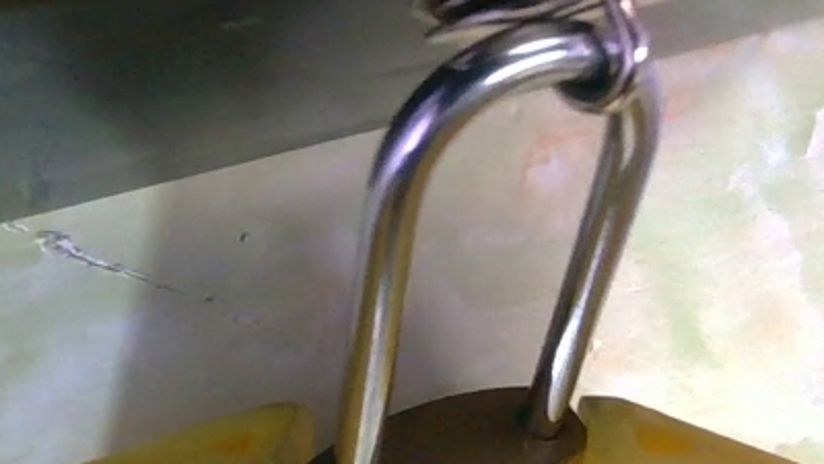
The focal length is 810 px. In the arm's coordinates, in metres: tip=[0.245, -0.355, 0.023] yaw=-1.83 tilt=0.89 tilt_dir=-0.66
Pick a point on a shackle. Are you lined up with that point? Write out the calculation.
Shackle: at (596, 62)
Spot straight below the gripper: (437, 392)
Offset right in the picture ≈ -0.012 m (measured in the arm's xy plane; from this camera angle, the point appears right of the landing spot)
Offset up in the picture ≈ 0.023 m
Picture right, in the arm's axes = (cos(yaw), sin(yaw)) = (cos(-1.83), sin(-1.83)) = (-0.256, -0.967)
Picture up, in the arm's axes = (-sin(yaw), cos(yaw)) = (0.967, -0.256)
Move = offset right * picture right + offset up * picture up = -0.012 * (-0.256, -0.967) + 0.023 * (0.967, -0.256) = (0.025, 0.006) m
New position = tip + move = (0.245, -0.355) + (0.025, 0.006) = (0.270, -0.349) m
Distance to move = sqrt(0.025^2 + 0.006^2) = 0.026 m
Lined up (within 0.02 m)? 0.026 >= 0.02, so no
